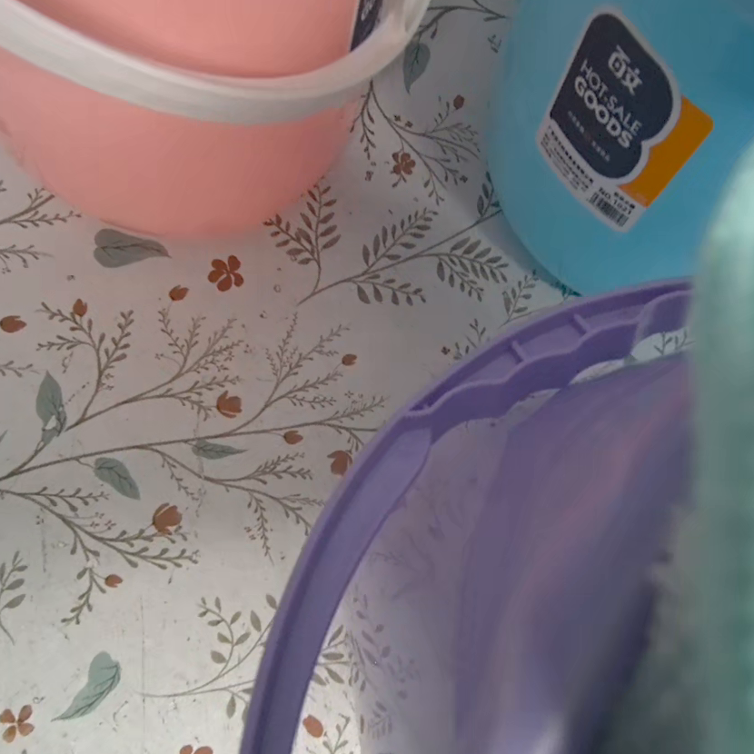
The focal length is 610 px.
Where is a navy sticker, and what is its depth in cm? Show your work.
Position in the image: (615, 92)
Edge pixels: (569, 68), (661, 134)
Apparent size = √((661 - 569)² + (134 - 68)²) = 113 px
True size ≈ 3.9 cm
Depth = focal length · true size / apparent size = 610 · 3.9 / 113 = 21.1 cm
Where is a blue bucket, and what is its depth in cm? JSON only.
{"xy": [694, 8], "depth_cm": 16.3}
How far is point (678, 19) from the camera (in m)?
0.169
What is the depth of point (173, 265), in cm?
28.4
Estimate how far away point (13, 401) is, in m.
0.258
